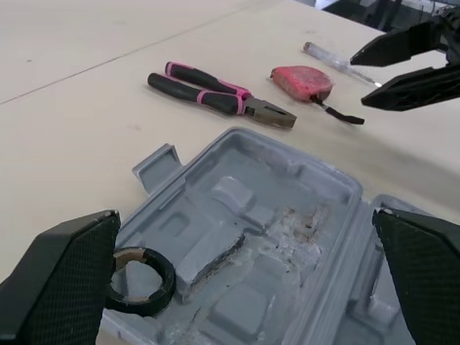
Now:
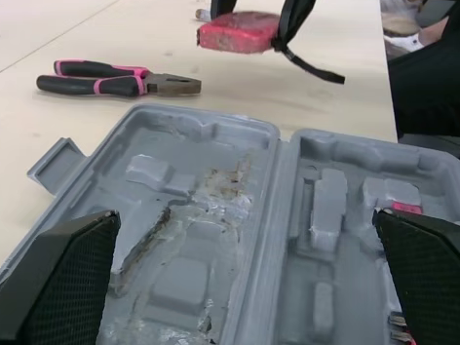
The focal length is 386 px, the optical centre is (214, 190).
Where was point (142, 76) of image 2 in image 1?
[243, 97]
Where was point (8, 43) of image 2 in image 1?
[130, 33]
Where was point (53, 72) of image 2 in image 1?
[163, 72]
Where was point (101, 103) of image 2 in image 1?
[201, 114]
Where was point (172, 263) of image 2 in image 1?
[236, 288]
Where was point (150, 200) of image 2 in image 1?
[229, 222]
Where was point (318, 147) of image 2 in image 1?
hidden
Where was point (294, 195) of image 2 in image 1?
[363, 258]
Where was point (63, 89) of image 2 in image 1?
[170, 90]
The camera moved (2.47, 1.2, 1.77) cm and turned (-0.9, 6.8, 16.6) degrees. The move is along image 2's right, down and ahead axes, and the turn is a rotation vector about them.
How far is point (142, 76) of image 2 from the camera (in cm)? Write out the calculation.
Match in image 1: (243, 97)
Lens distortion: small
Corrected for the turn = (243, 97) rotated by (0.9, -6.8, -16.6) degrees = (169, 93)
Parallax in x = 169 − 142 = 27 px
Pixels from centre = 169 − 214 = -45 px
Depth = (focal length × move right − pixels from centre × move ahead) ÷ parallax = (386 × 2.47 − (-45) × 1.77) ÷ 27 = (953.42 − (-79.65)) ÷ 27 = 1033.07 ÷ 27 = 38.3 cm
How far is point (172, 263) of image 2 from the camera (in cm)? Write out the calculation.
Match in image 1: (236, 288)
Lens distortion: small
Corrected for the turn = (236, 288) rotated by (0.9, -6.8, -16.6) degrees = (217, 278)
Parallax in x = 217 − 172 = 45 px
Pixels from centre = 217 − 214 = 3 px
Depth = (focal length × move right − pixels from centre × move ahead) ÷ parallax = (386 × 2.47 − 3 × 1.77) ÷ 45 = (953.42 − 5.31) ÷ 45 = 948.11 ÷ 45 = 21.1 cm
